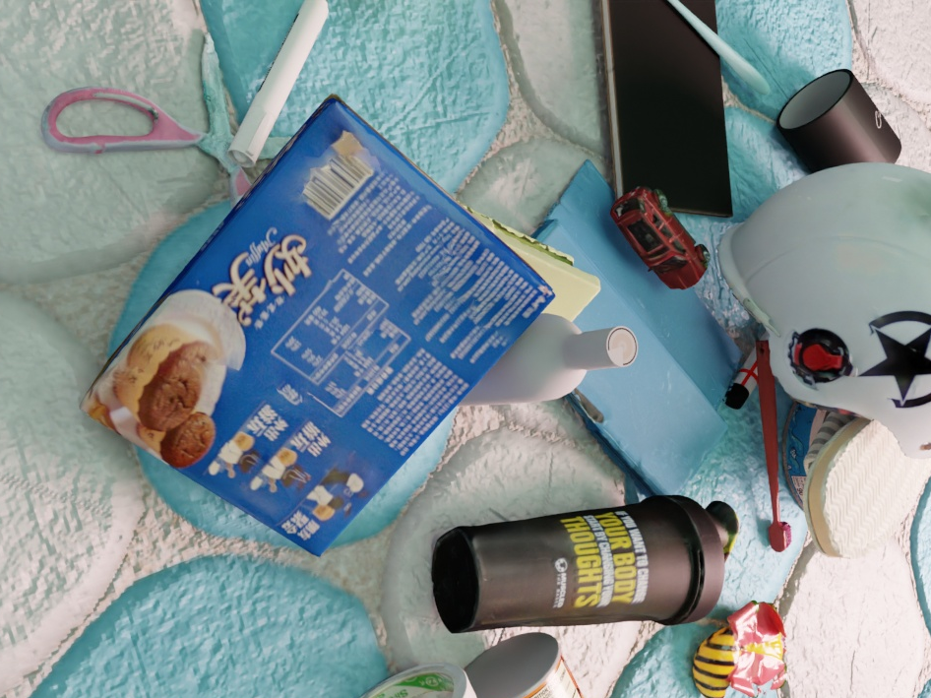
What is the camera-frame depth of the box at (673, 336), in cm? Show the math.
Edges: (537, 230), (712, 449)
True span across the view ≈ 21.9 cm
Span in pixels = √((712 − 537)² + (449 − 230)²) = 280 px
Focal length ≈ 900 px
Depth = focal length × true span / span in pixels = 900 × 21.9 / 280 = 70.4 cm
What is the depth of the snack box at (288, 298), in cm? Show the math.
Edges: (440, 187), (188, 478)
True span across the view ≈ 21.2 cm
Span in pixels = √((440 − 188)² + (478 − 187)²) = 385 px
Depth = focal length × true span / span in pixels = 900 × 21.2 / 385 = 49.6 cm
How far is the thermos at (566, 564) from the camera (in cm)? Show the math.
Edges: (430, 568), (727, 556)
True span across the view ≈ 21.0 cm
Span in pixels = √((727 − 430)² + (568 − 556)²) = 297 px
Depth = focal length × true span / span in pixels = 900 × 21.0 / 297 = 63.6 cm
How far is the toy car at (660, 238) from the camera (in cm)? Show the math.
Edges: (623, 194), (697, 283)
True span across the view ≈ 9.0 cm
Span in pixels = √((697 − 623)² + (283 − 194)²) = 116 px
Depth = focal length × true span / span in pixels = 900 × 9.0 / 116 = 69.8 cm
